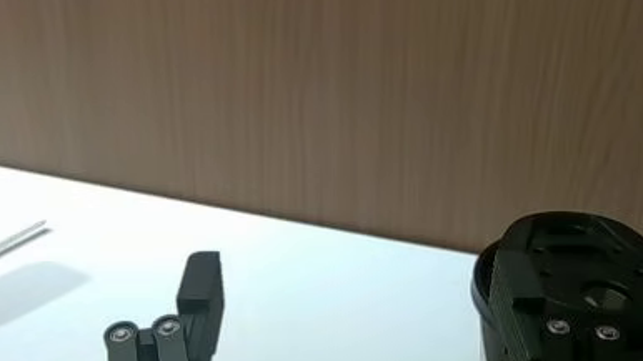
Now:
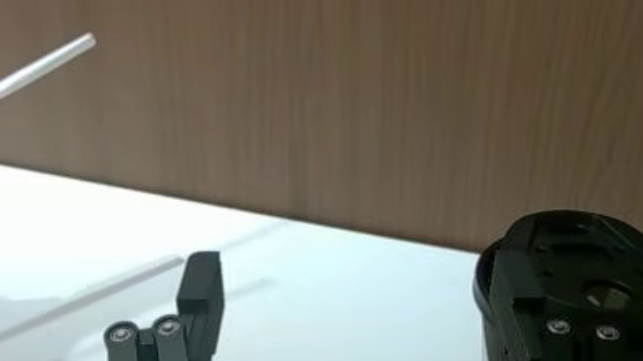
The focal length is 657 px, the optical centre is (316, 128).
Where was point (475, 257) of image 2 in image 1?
[474, 257]
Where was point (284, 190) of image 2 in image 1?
[282, 191]
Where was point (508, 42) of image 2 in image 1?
[506, 43]
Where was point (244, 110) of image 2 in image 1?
[242, 111]
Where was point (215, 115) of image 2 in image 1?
[214, 116]
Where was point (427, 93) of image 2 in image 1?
[425, 94]
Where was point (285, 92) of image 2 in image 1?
[283, 93]
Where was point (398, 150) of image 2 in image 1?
[396, 151]
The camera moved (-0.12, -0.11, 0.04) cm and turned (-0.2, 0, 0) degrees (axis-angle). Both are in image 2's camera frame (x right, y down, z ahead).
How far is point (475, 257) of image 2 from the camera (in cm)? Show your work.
In image 1: (474, 257)
Lens distortion: small
Without the rotation = (474, 257) rotated by (0.2, 0, 0) degrees = (474, 255)
Disparity in y = 255 - 257 = -2 px, too small to triangulate
Depth: about 46.4 cm
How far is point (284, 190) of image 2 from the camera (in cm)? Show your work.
In image 1: (282, 191)
Lens distortion: small
Without the rotation = (282, 191) rotated by (0.2, 0, 0) degrees = (282, 189)
Disparity in x = 282 - 284 = -2 px, too small to triangulate
Depth: about 50.5 cm
